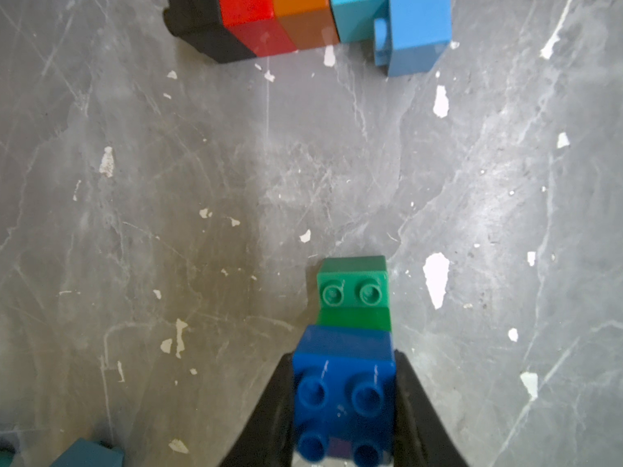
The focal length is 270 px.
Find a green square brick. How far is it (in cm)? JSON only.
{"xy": [352, 279], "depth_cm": 11.5}
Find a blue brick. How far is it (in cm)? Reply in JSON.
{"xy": [343, 359], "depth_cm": 8.1}
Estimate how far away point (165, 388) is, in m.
0.17
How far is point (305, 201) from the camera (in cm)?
13.7
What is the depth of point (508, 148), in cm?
12.1
